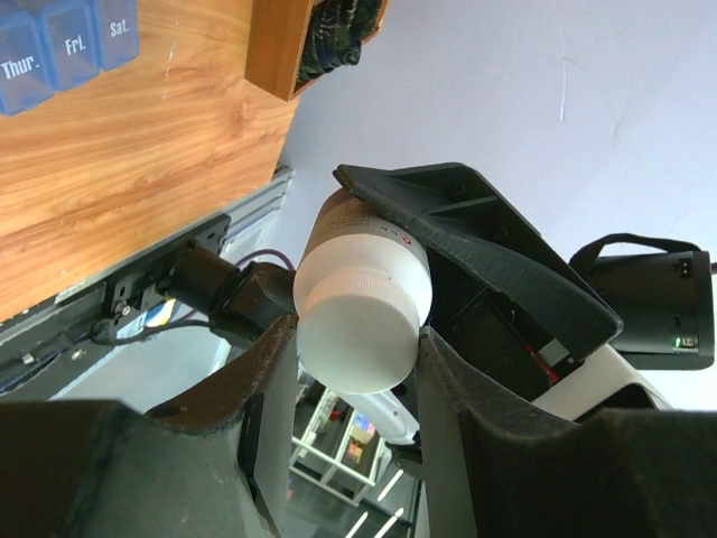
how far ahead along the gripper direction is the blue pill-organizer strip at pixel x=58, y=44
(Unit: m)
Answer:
Only counting the approach direction, the blue pill-organizer strip at pixel x=58, y=44 is forward of the fingertip plane by 0.120 meters.
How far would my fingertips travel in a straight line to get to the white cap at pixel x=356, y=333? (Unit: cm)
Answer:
The distance from the fingertips to the white cap at pixel x=356, y=333 is 1.7 centimeters.
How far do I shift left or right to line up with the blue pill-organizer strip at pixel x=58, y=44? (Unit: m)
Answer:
Measured sideways from the fingers, the position of the blue pill-organizer strip at pixel x=58, y=44 is 0.140 meters to the left.
